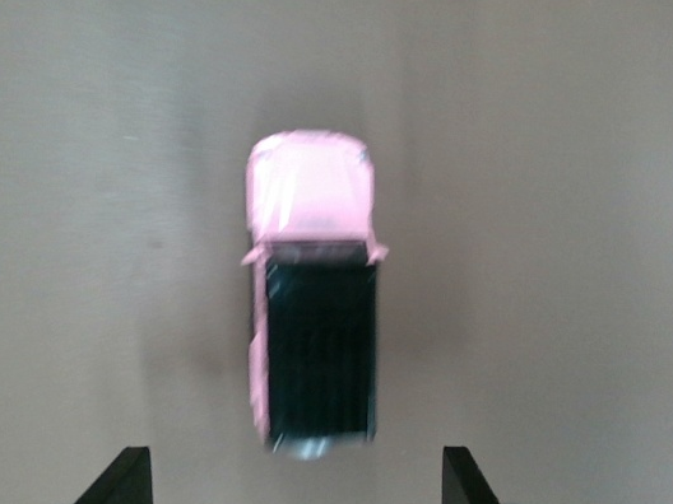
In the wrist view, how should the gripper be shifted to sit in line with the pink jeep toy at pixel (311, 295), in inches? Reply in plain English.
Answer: 0.2 inches to the right and 2.1 inches up to line up with the pink jeep toy at pixel (311, 295).
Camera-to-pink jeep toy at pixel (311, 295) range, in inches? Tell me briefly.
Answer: Maybe 6.5 inches.
